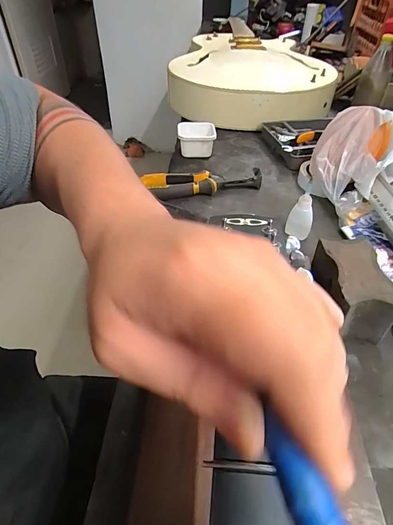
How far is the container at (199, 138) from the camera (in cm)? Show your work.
Opposite edges: (177, 138), (216, 138)
Actual span ≈ 7.9 cm
Apparent span = 216 - 177 = 39 px
Focal length ≈ 330 px
Depth = focal length × actual span / apparent span = 330 × 7.9 / 39 = 66.8 cm
